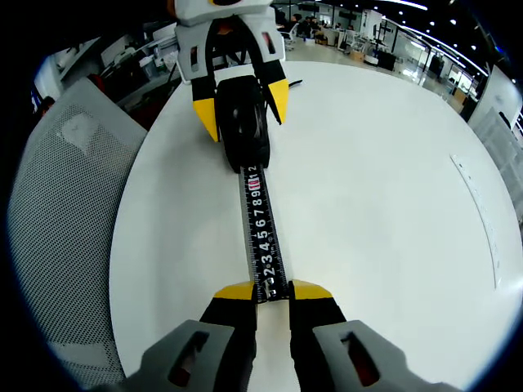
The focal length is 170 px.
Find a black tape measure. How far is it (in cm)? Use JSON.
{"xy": [267, 269], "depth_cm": 11.6}
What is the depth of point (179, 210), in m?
0.164
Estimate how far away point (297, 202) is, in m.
0.162
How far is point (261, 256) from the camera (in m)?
0.122
